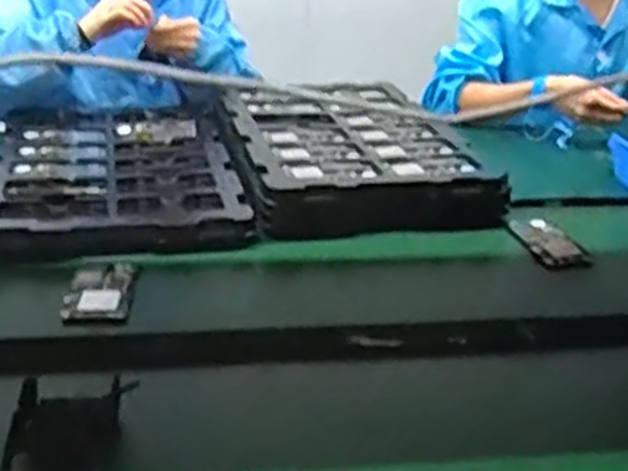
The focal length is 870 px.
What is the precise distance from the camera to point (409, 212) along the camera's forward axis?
1110 mm

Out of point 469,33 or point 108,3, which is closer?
point 108,3

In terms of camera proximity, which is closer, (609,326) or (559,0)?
(609,326)

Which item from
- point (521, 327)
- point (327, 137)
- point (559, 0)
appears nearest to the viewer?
point (521, 327)

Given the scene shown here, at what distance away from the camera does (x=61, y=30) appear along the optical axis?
139.4cm

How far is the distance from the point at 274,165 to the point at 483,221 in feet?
0.930

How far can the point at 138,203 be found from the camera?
110.6 cm

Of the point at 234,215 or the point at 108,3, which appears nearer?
the point at 234,215

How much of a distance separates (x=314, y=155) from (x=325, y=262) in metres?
0.193

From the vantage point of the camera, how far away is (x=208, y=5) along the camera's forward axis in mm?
1621

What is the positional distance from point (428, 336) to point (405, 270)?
0.249m

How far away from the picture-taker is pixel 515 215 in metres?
1.162

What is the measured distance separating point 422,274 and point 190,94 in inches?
24.81

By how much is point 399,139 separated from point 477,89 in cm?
28.3

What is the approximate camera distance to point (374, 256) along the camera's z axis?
109.7 centimetres

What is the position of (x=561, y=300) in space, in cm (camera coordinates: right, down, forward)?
(30.0, 8.0, 105.3)

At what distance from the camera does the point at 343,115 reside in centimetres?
139.8

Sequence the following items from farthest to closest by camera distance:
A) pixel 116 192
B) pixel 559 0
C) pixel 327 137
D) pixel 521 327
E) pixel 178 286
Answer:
pixel 559 0 > pixel 327 137 > pixel 116 192 > pixel 178 286 > pixel 521 327

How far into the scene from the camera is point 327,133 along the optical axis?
131.3 centimetres

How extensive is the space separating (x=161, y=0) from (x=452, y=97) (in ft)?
1.795

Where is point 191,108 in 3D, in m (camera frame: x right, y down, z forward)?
(-0.207, -0.216, 1.484)

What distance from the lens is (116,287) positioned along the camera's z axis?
3.078 feet

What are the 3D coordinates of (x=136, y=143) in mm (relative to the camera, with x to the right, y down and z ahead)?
(-270, -140, 1329)
